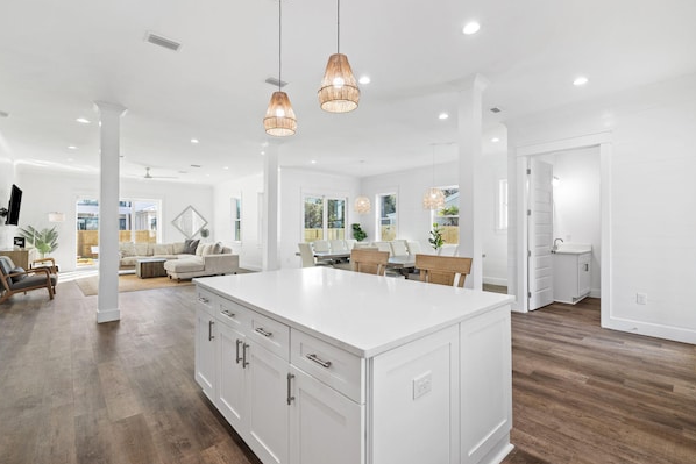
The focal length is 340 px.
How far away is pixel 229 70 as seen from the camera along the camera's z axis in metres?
3.27

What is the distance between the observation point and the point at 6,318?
441 centimetres

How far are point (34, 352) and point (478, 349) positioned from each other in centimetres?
410

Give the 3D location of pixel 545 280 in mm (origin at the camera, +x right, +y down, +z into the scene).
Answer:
(2977, 738, 5162)

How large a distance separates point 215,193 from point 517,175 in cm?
977

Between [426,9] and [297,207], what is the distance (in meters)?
6.85

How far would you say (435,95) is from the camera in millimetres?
3913

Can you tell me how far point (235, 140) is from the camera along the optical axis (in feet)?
19.1

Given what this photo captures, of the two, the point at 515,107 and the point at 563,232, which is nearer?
the point at 515,107

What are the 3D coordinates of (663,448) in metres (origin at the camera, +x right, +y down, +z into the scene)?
(1.76, 1.20, 1.93)

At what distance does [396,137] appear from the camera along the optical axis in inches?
227

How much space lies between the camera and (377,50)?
292 cm

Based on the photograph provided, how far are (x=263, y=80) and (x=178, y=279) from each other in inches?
221

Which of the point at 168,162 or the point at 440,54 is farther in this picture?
the point at 168,162

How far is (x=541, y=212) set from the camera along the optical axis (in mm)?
5059

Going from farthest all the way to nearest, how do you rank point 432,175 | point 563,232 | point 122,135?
point 432,175 → point 563,232 → point 122,135

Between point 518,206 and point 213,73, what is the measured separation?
423cm

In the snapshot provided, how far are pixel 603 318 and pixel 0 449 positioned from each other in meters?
5.49

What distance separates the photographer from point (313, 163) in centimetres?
796

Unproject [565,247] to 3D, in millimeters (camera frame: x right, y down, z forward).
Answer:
(3902, 271, 6148)

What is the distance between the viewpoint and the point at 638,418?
221cm

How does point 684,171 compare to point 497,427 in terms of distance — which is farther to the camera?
point 684,171

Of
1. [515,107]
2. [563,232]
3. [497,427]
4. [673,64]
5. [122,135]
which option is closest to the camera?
[497,427]
